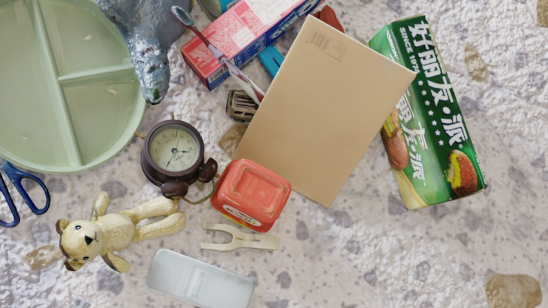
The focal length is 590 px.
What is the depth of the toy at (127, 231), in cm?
72.6
